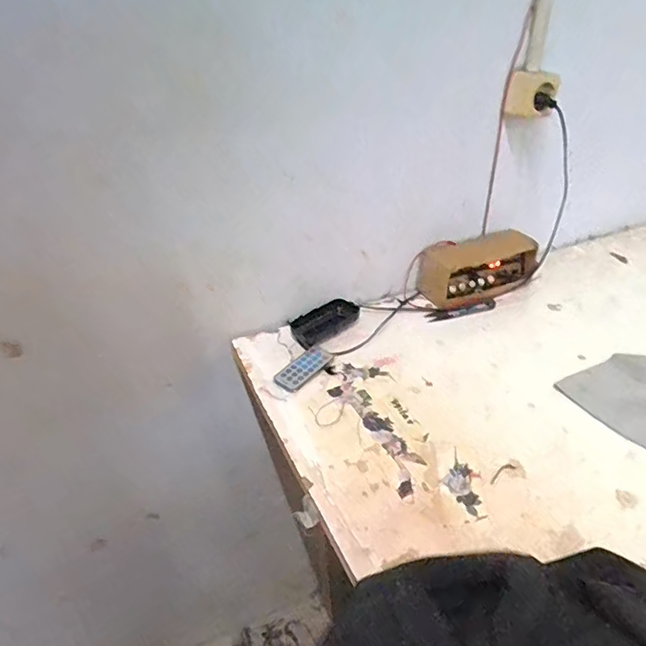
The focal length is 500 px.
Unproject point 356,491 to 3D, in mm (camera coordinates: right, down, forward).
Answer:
(35, 174, 520)

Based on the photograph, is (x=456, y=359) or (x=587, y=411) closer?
(x=587, y=411)

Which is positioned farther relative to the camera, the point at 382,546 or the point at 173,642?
the point at 173,642

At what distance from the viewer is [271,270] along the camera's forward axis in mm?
724

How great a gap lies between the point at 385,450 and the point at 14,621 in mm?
706

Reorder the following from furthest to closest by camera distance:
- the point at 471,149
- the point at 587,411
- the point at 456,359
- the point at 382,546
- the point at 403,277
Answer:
the point at 403,277, the point at 471,149, the point at 456,359, the point at 587,411, the point at 382,546

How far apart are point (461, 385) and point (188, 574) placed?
64.8 centimetres

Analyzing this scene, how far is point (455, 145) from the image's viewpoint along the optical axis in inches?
29.29

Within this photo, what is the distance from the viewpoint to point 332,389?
65.1 cm

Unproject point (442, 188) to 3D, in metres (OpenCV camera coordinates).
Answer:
(0.184, -0.208, 0.778)

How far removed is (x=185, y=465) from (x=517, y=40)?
826 mm

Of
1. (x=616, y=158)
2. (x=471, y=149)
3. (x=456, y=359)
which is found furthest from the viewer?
(x=616, y=158)

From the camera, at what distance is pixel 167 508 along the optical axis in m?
0.890

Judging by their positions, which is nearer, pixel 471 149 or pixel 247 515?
pixel 471 149

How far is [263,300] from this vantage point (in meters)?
0.751

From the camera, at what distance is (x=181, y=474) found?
878 mm

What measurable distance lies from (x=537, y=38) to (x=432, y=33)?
168mm

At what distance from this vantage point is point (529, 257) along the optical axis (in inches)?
32.06

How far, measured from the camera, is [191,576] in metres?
0.940

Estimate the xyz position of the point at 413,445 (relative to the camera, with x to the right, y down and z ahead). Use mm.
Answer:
(101, 138, 569)

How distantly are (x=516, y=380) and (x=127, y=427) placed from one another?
22.64 inches

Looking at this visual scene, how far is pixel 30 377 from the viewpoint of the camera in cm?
65.1

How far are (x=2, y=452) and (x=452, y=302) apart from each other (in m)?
0.696
